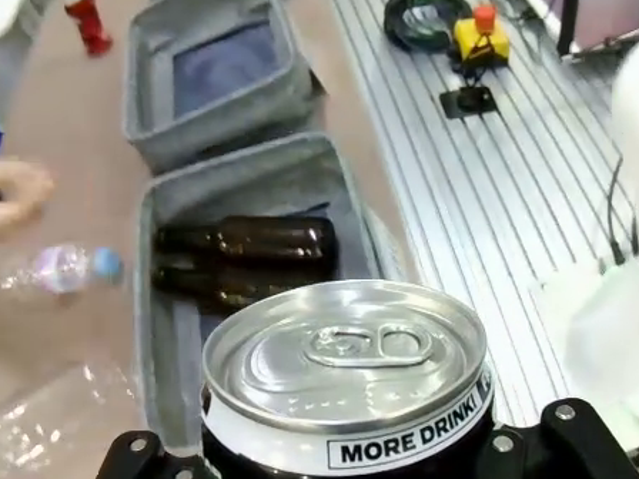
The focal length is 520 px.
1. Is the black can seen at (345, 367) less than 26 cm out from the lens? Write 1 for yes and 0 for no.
1
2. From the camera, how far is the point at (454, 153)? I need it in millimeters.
approx. 742 mm
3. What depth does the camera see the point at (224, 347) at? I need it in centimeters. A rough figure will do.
approx. 12 cm
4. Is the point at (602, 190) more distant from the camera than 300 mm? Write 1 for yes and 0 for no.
1
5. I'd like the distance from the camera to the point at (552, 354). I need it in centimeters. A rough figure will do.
approx. 57 cm
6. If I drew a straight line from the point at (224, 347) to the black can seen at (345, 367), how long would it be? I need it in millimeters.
approx. 31 mm
